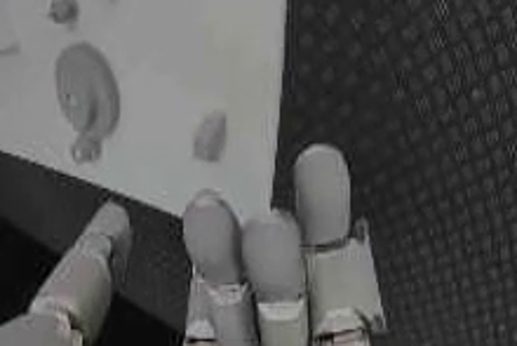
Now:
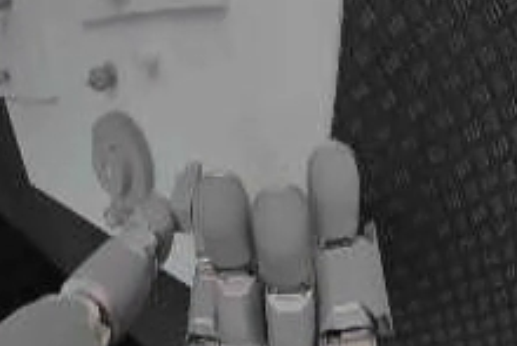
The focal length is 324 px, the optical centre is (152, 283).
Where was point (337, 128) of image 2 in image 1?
[290, 16]
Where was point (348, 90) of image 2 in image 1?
out of view
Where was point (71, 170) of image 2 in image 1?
[34, 117]
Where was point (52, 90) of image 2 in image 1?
[13, 36]
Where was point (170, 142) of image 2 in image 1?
[132, 60]
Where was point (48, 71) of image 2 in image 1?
[7, 18]
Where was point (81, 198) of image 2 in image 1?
[45, 142]
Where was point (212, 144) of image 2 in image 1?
[174, 53]
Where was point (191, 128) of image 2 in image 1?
[153, 41]
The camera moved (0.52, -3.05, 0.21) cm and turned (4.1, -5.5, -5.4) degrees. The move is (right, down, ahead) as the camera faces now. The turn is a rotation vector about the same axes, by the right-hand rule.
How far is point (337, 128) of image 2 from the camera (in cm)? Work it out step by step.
In image 1: (290, 16)
Lens distortion: too large to triangulate
Estimated depth ≈ 12.2 cm
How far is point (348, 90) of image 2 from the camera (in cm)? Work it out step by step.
In image 1: out of view, so can't triangulate
Estimated depth ≈ 10.9 cm
